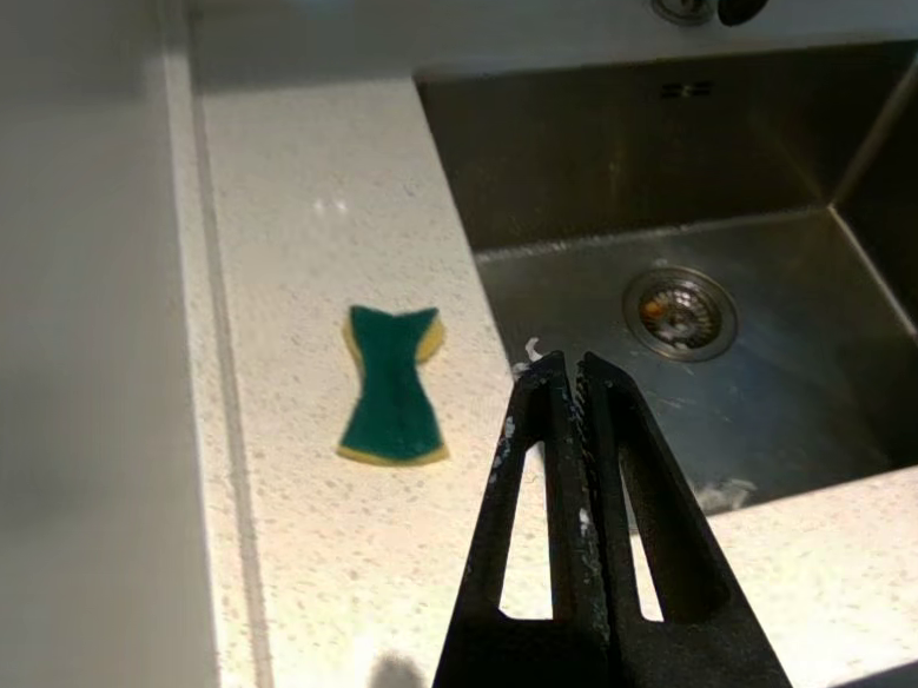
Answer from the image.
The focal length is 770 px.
Operator: I'd like to know the width of the drain at (675,304). I need it in cm. Tell me briefly.
Robot: Around 11.1 centimeters across.
Operator: What's the as-the-crow-flies distance from the drain at (675,304) to the sponge at (393,437)? I need it in cm. Answer in a sentence.
Robot: I get 44.5 centimeters.
Operator: From the camera, how far is the drain at (675,304)? I need it in cm. Tell me briefly.
Robot: About 76.0 centimeters.
